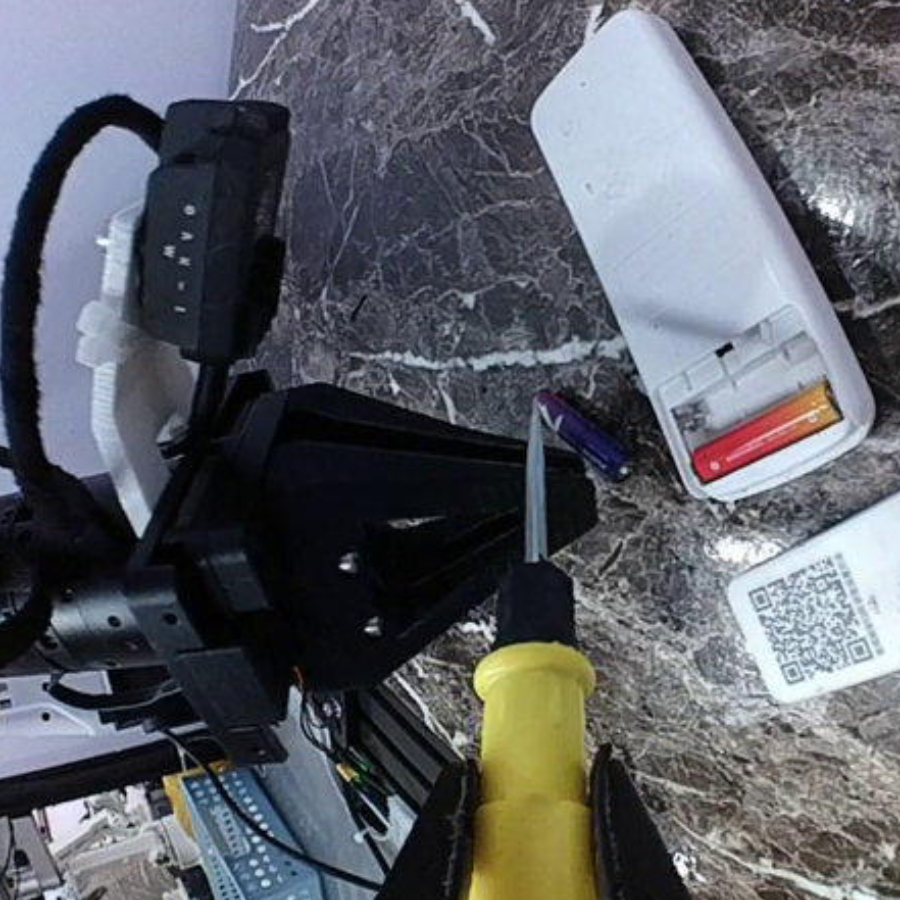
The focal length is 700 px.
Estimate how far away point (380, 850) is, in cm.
41.7
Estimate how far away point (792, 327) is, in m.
0.15
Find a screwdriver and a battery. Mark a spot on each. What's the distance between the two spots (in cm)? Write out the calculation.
Screwdriver: pixel (535, 870), depth ≈ 6.6 cm
Battery: pixel (798, 417), depth ≈ 15.2 cm
Gap in the image plane ≈ 8.0 cm
Depth gap = 15.2 − 6.6 = 8.6 cm
Distance = √(gap in the image plane² + depth gap²) = √(8.0² + 8.6²) = 11.7 cm
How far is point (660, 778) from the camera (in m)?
0.22
